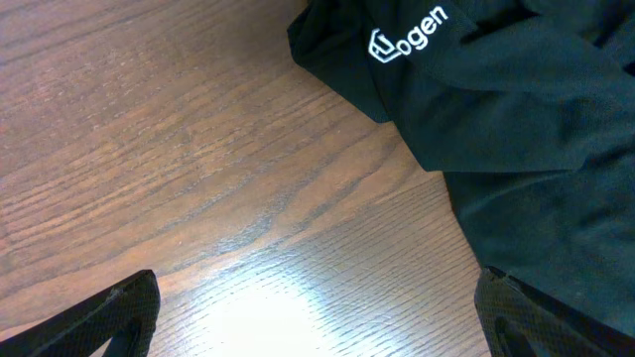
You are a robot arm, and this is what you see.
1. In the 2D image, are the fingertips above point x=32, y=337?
Yes.
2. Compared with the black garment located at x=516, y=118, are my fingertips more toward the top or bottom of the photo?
Bottom.
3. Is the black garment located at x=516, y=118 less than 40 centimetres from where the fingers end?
Yes.
